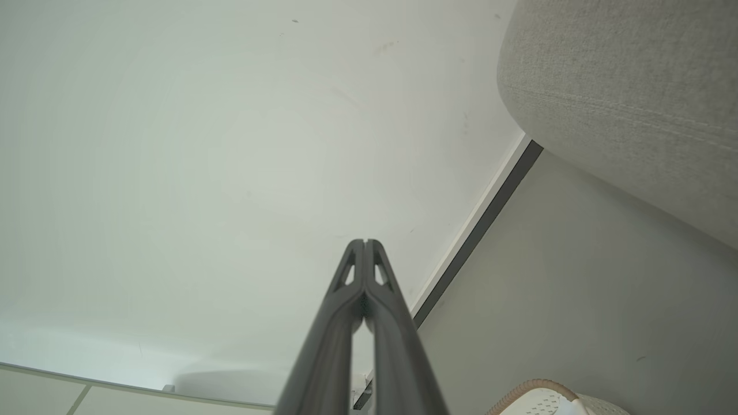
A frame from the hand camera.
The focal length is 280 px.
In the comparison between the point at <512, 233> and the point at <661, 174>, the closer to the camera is the point at <661, 174>.
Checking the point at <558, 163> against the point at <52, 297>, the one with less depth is the point at <558, 163>.
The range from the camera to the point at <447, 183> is 67.5 centimeters.
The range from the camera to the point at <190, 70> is 50.8 centimeters.
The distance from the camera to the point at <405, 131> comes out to 60.2 centimeters.
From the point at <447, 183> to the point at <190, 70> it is 57.6 centimeters.
